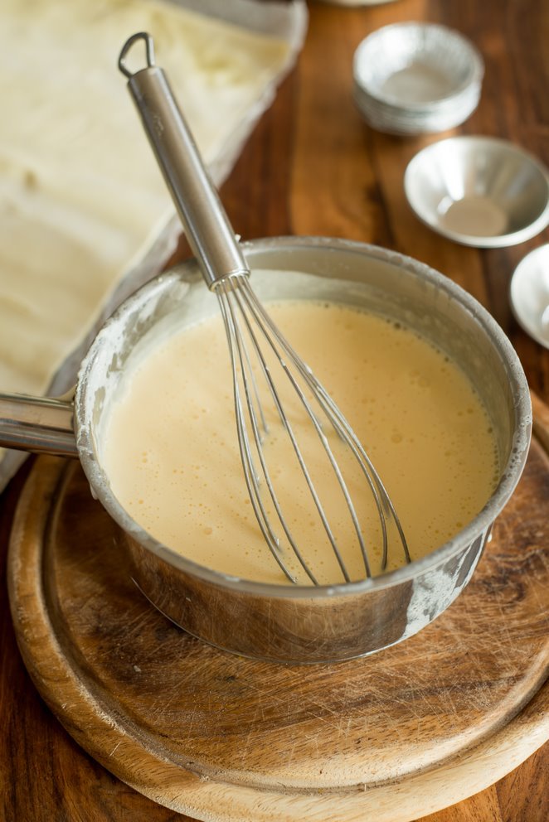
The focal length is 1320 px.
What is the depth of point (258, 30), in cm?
68.6
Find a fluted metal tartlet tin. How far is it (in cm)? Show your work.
Position in the image: (416, 79)
Opposite edges: (353, 80), (483, 75)
Size in the image = sqrt((483 - 353)**2 + (80 - 75)**2) = 130 px
Physical size ~ 6.4 cm
Distance from the camera = focal length * physical size / size in the image = 1320 * 6.4 / 130 = 65.0 cm
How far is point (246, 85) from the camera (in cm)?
66.1
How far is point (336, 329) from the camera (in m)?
0.535
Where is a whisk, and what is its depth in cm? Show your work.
Position in the image: (259, 351)
Opposite edges: (131, 36), (351, 579)
Size in the image = sqrt((351 - 131)**2 + (579 - 36)**2) = 586 px
Physical size ~ 21.1 cm
Distance from the camera = focal length * physical size / size in the image = 1320 * 21.1 / 586 = 47.5 cm
